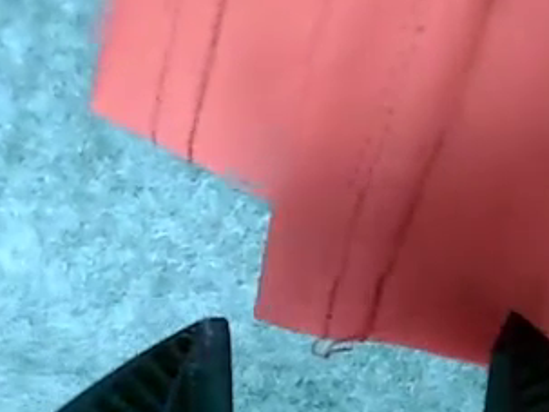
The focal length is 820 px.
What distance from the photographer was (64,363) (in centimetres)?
16.1

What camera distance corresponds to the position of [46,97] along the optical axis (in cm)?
13.7

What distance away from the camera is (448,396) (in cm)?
16.5

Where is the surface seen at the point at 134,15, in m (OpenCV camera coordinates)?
(-0.022, -0.030, 0.129)

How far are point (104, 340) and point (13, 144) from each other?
1.66 inches

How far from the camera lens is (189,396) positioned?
0.117m

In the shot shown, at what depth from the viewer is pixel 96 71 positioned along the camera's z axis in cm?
13.5

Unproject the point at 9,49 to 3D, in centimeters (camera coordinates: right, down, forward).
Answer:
(-4.3, -2.5, 13.4)

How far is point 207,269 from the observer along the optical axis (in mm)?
152

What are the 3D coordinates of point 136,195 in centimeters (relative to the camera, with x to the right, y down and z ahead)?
(-2.4, -0.2, 14.6)

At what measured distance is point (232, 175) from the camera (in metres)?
0.139

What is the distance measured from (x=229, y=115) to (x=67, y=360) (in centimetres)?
6.2

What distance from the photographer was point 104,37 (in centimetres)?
13.3

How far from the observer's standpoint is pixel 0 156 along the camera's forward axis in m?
0.142
